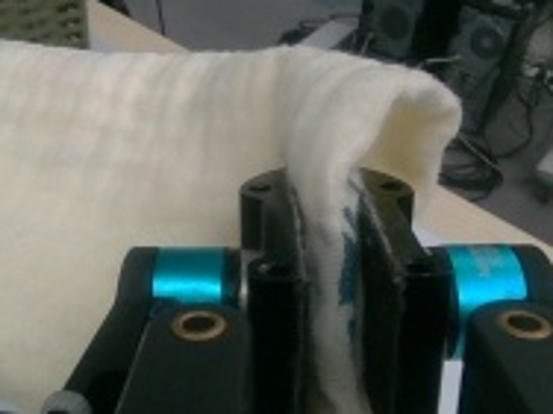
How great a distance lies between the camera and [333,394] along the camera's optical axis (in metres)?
0.084

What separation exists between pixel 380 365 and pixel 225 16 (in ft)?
7.455

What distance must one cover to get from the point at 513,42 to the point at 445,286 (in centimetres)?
169.1

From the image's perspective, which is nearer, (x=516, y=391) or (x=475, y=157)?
(x=516, y=391)

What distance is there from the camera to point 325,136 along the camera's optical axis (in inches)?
3.84

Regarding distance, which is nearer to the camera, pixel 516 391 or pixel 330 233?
pixel 516 391

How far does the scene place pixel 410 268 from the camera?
78 mm

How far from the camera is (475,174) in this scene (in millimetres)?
1644

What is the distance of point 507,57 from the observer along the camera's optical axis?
1.637 m

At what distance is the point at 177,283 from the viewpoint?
0.083 m

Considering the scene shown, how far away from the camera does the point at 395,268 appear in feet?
0.256

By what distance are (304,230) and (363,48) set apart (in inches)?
66.03

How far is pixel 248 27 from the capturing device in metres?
2.186

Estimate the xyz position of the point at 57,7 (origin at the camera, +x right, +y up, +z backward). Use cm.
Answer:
(-15.4, 14.1, -44.2)

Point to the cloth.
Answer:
(1, 171)

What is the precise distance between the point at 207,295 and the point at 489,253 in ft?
0.120

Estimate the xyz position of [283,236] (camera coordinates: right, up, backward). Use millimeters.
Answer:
(1, -4, -88)
